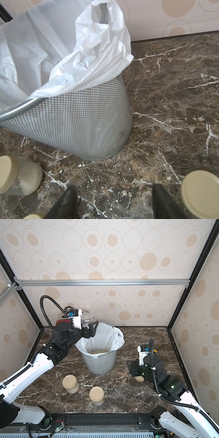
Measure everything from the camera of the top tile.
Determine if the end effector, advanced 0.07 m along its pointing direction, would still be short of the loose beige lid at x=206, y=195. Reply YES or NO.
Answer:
YES
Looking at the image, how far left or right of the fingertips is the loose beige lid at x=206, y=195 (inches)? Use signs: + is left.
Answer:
-6.9
